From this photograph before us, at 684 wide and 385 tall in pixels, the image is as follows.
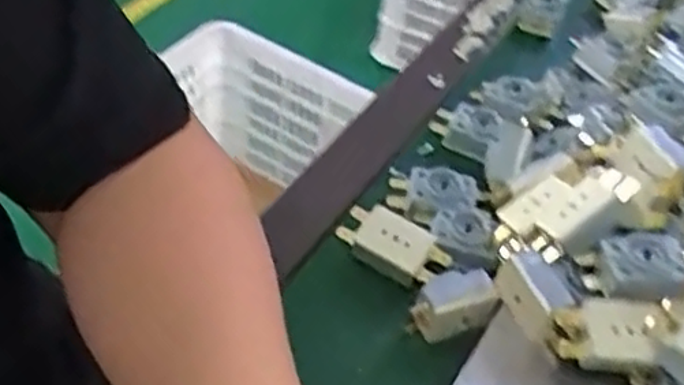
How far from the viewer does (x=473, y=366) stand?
1.224ft

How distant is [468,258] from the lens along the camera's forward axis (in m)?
0.421

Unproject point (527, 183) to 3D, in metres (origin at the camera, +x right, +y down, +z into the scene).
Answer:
(0.099, -0.005, 0.429)

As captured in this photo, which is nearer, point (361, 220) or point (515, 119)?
point (361, 220)

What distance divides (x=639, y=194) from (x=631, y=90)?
0.127m

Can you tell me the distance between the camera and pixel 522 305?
382 mm

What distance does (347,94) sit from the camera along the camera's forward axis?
4.525 feet

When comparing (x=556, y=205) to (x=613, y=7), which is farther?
(x=613, y=7)

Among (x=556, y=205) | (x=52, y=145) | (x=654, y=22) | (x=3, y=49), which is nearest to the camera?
(x=3, y=49)

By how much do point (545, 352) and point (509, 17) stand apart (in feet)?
1.010

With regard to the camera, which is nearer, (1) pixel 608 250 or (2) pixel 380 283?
(1) pixel 608 250

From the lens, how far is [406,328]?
0.404 m

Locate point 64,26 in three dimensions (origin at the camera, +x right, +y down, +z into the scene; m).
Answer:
(-0.113, -0.067, 0.324)

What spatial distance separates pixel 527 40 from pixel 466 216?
237 mm

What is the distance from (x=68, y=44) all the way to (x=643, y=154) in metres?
0.285

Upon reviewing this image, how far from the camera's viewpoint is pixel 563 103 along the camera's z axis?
51.9 centimetres

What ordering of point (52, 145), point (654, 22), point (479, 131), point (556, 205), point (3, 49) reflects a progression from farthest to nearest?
point (654, 22)
point (479, 131)
point (556, 205)
point (52, 145)
point (3, 49)

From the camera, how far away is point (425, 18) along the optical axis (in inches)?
71.78

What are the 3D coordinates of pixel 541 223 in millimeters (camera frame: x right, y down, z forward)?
(99, 15, 400)

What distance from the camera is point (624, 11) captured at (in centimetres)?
59.0

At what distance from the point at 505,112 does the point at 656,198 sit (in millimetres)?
137

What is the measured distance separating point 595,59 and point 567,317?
0.235 metres

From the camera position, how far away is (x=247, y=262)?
34.9 cm
